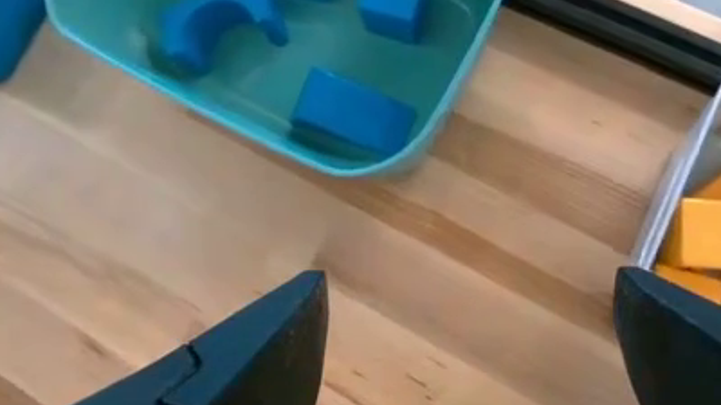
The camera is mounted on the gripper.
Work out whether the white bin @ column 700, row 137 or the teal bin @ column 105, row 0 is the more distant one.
teal bin
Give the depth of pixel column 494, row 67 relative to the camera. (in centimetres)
32.7
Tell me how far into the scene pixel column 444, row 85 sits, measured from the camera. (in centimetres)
32.5
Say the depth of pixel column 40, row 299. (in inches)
14.1
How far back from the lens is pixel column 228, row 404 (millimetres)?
68
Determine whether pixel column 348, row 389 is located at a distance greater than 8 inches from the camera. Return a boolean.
true
